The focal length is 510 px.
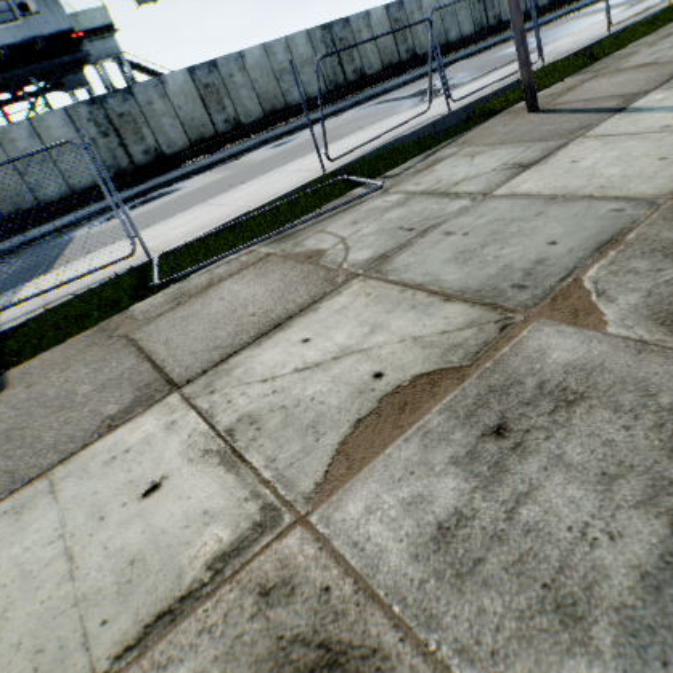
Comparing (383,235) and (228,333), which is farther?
(383,235)

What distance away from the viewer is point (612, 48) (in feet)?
37.9

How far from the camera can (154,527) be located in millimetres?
3092

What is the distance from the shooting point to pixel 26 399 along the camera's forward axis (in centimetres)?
543

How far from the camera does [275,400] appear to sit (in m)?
3.74

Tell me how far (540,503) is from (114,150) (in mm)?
21828

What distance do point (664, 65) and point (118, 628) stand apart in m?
10.9

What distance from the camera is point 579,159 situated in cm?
575

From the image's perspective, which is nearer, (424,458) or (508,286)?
(424,458)

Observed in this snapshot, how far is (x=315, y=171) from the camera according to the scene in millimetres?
10733

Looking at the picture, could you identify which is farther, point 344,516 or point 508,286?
point 508,286

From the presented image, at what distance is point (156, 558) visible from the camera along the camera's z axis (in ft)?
9.47

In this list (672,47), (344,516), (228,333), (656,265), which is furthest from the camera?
(672,47)

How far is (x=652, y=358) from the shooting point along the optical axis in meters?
2.70

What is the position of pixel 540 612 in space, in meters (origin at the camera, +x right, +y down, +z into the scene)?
(0.75, 0.99, 1.90)

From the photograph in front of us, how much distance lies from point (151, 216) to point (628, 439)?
13863mm

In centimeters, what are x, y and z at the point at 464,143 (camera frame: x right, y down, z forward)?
(220, -330, 835)

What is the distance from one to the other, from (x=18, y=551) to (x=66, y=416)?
5.11ft

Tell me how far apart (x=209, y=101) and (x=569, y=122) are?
59.4 ft

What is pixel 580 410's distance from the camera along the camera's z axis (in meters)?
2.60

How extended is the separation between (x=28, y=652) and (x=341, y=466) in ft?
5.49

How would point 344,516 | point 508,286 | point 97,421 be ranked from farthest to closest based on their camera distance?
point 97,421 > point 508,286 > point 344,516

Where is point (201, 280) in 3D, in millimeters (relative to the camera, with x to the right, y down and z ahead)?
(-1731, -759, 6820)
